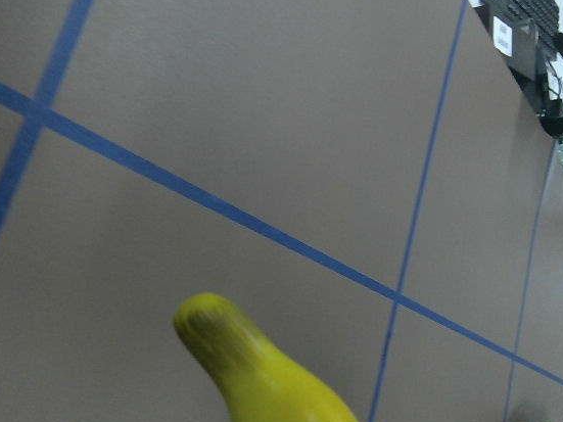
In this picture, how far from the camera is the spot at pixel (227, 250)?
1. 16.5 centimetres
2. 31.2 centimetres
2
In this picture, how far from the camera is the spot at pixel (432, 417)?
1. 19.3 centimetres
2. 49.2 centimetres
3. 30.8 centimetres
2
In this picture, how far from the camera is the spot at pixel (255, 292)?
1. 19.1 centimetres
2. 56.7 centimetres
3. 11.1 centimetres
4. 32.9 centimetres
4
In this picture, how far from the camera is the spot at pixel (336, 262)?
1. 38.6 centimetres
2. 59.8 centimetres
1
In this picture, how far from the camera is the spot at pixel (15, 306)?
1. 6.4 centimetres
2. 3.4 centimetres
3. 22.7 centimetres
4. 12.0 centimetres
3
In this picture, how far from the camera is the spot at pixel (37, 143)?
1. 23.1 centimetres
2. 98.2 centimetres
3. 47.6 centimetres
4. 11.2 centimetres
1
